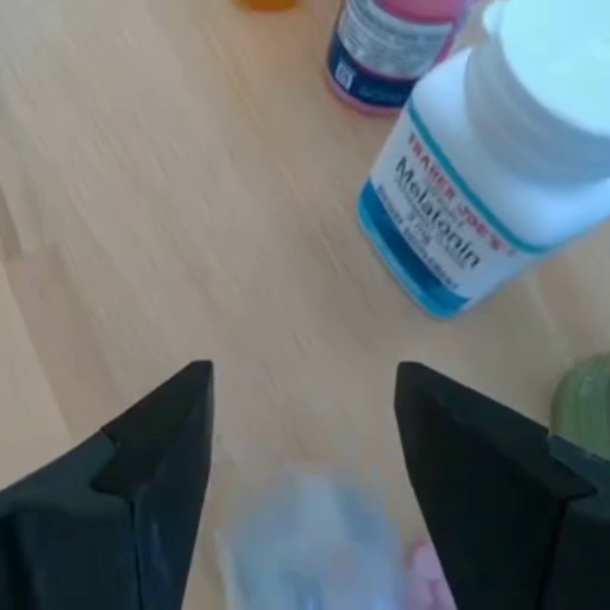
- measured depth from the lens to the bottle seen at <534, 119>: 4 in
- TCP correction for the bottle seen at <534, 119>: 2 in to the right; 2 in up
